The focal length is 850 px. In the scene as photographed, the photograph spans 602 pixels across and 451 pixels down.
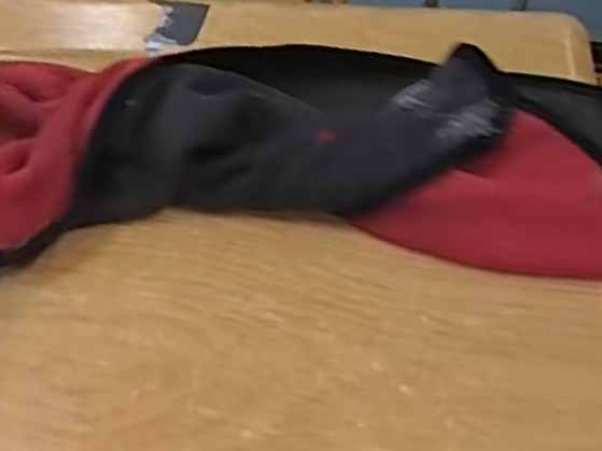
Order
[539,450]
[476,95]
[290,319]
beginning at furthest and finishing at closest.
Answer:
[476,95], [290,319], [539,450]

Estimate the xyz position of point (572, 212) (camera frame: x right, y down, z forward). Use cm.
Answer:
(10.3, -0.5, 32.6)

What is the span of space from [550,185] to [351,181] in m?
0.08

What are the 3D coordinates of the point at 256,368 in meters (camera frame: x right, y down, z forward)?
(-0.015, 0.050, 0.295)

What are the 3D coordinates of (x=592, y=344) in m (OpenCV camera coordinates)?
(0.103, 0.042, 0.302)

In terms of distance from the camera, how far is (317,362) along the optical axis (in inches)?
11.70

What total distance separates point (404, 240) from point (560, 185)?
65 millimetres

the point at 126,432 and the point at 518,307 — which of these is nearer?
the point at 126,432

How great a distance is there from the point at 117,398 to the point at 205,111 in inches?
4.50

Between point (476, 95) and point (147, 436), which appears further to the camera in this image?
point (476, 95)

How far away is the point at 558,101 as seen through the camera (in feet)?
1.21

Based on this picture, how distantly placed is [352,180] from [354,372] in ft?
0.24

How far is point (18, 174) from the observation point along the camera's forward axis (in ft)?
1.03

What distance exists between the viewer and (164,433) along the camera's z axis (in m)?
0.28

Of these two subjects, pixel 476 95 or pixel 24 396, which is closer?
pixel 24 396

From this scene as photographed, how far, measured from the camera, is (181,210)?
1.110 feet

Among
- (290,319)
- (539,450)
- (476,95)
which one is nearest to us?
(539,450)

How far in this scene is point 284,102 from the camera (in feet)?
1.09

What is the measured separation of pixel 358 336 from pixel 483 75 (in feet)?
0.41

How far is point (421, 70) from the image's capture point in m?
0.37

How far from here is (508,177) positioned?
1.082ft

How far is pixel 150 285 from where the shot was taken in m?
0.32

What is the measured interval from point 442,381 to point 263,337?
0.06 m
